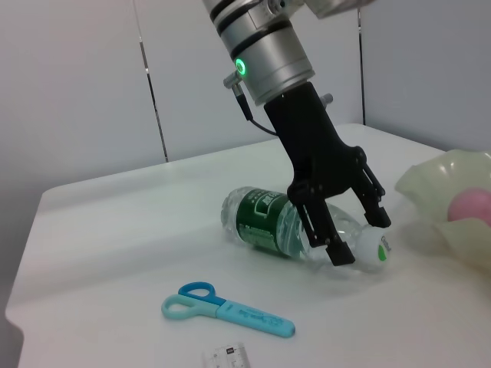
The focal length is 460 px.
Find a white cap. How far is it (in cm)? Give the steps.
Location: (372, 249)
Edges: (356, 244), (388, 252)
Span in the image = √((388 − 356)² + (252 − 244)²) = 33 px
Real span ≈ 2.7 cm
Depth = focal length × real span ÷ span in the image = 460 × 2.7 ÷ 33 = 37.6 cm
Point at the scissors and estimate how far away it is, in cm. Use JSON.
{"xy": [210, 306], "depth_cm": 38.9}
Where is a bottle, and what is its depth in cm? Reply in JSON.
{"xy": [259, 218], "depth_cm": 45.2}
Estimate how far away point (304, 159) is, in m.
0.360
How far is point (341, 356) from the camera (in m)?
0.327
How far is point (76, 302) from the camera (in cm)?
43.9
